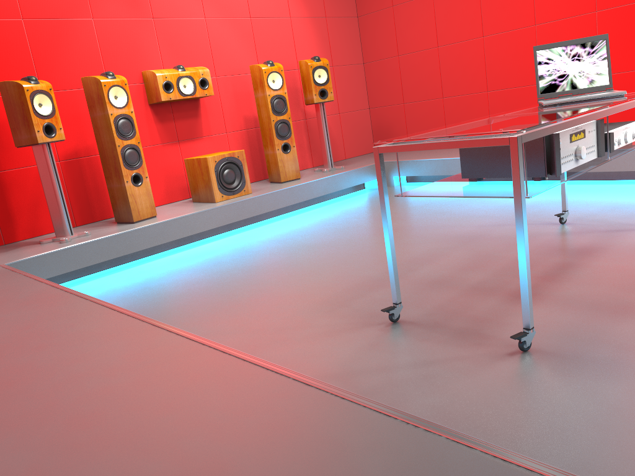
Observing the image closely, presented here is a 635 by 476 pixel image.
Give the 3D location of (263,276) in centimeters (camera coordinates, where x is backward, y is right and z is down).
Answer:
(-300, -30, 21)

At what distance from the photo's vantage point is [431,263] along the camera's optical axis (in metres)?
2.78

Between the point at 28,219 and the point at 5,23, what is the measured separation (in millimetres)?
1348

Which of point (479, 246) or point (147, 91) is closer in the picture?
point (479, 246)

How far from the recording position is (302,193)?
4.66m

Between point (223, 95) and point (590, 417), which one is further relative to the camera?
point (223, 95)

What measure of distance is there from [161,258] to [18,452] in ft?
9.05

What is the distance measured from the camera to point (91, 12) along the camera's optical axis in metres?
4.15

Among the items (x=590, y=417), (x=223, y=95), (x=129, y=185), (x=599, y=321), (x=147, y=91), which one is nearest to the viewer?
(x=590, y=417)

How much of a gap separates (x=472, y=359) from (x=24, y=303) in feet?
5.82

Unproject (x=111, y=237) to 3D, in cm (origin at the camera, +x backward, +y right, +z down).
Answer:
(-356, -133, 0)

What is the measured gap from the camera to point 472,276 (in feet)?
8.19

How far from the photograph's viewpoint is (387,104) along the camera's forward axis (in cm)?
612

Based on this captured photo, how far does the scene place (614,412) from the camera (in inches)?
53.7

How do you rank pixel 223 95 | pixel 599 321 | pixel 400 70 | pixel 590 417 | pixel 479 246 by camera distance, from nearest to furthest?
pixel 590 417 → pixel 599 321 → pixel 479 246 → pixel 223 95 → pixel 400 70

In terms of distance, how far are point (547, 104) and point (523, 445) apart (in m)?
1.71

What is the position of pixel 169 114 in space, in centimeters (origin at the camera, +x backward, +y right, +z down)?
(-463, -125, -104)

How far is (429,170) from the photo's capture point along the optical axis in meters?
4.99

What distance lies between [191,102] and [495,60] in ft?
9.20

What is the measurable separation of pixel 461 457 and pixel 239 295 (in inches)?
76.2

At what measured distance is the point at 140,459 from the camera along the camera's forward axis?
40.8 inches

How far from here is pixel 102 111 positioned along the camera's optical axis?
12.3ft

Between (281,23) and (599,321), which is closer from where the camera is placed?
(599,321)
